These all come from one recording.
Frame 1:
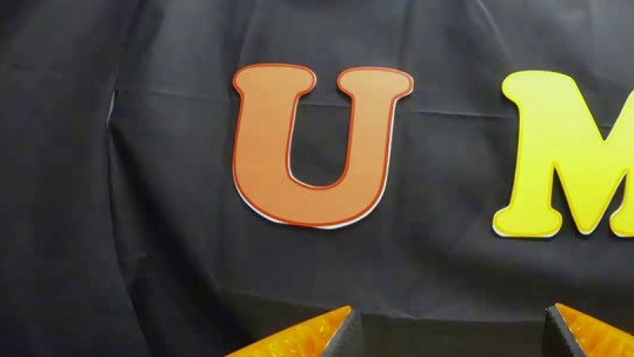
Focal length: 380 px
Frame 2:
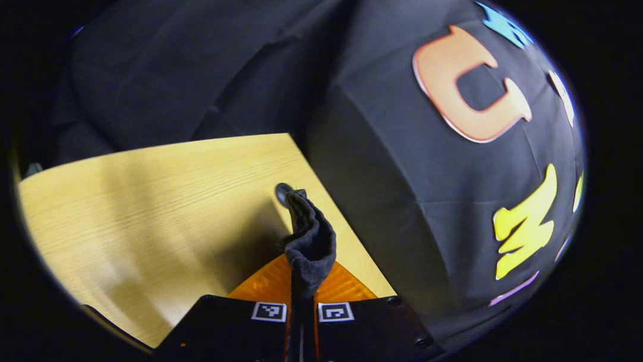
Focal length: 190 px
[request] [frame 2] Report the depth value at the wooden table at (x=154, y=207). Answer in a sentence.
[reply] Judging by eye, the wooden table at (x=154, y=207) is 13.1 cm from the camera.
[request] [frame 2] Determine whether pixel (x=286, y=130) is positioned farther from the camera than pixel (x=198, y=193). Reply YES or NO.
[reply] YES
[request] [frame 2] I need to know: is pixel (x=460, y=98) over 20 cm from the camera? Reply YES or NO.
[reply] YES
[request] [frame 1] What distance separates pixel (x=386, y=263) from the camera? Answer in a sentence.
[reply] Along the camera's viewing axis, pixel (x=386, y=263) is 54.8 cm out.
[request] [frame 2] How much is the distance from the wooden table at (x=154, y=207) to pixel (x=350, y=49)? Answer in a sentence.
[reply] The wooden table at (x=154, y=207) and pixel (x=350, y=49) sit about 44.1 cm from each other.
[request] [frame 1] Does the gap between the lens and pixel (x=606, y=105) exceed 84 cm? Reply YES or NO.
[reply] NO
